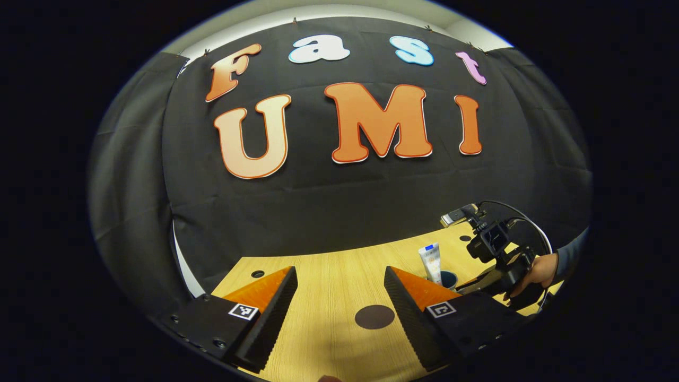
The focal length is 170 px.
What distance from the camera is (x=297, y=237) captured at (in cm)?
69.6

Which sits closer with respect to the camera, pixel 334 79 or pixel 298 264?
pixel 334 79

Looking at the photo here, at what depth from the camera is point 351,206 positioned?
26.54 inches

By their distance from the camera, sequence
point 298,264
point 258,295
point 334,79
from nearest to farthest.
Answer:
1. point 258,295
2. point 334,79
3. point 298,264

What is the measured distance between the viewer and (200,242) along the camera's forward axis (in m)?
0.59

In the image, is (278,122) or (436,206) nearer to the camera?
(278,122)

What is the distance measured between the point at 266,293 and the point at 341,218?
59.7 cm

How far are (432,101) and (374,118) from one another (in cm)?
30.8

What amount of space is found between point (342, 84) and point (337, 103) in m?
0.10

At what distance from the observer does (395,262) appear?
0.61m

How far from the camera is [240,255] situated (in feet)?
2.27

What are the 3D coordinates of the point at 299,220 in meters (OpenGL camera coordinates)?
(-0.158, -0.127, -0.674)

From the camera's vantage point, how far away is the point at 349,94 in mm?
539

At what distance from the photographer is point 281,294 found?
0.326 feet

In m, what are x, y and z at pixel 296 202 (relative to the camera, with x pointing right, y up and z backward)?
(-0.164, -0.041, -0.651)

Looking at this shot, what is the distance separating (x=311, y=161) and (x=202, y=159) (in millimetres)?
515

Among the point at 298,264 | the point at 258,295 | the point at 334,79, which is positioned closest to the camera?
the point at 258,295

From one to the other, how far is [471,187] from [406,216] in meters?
0.44

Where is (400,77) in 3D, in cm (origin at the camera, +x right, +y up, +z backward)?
(26.4, 55.7, -52.7)

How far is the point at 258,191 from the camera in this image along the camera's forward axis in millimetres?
628

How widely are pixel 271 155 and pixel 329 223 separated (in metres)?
0.38

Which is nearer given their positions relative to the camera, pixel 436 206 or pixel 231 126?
pixel 231 126

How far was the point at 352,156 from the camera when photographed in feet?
2.00
